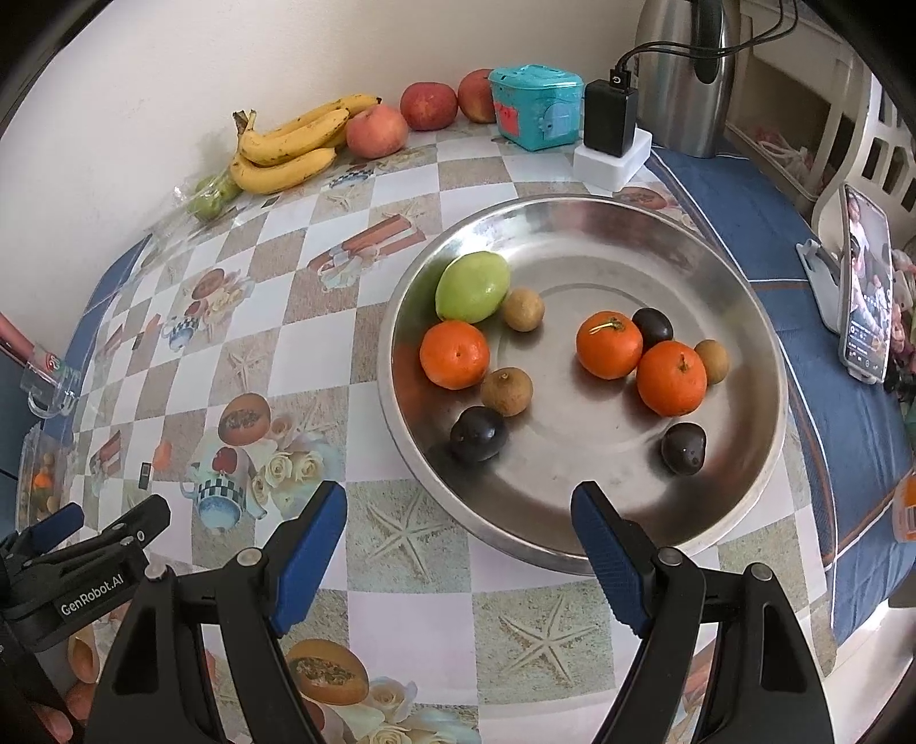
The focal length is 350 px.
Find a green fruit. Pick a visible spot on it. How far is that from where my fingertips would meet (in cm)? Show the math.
Where the fingertips would meet: pixel (458, 490), depth ~ 12.9 cm
Green fruit: pixel (472, 288), depth ~ 18.8 cm
Forward = object depth - fingertip depth = 18.8 - 12.9 = 5.9 cm
Right of the fingertips ~ 0.8 cm
Down from the fingertips ~ -9.5 cm
Distance = sqrt(forward**2 + right**2 + down**2) = sqrt(5.9**2 + 0.8**2 + (-9.5)**2) = 11.2 cm
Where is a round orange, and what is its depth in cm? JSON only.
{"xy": [608, 339], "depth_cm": 16.1}
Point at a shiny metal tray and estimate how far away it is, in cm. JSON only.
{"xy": [593, 254], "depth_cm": 22.0}
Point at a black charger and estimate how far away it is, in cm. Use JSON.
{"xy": [608, 133], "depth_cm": 21.4}
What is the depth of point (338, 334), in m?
0.231
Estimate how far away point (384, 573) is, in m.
0.161
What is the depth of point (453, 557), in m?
0.160
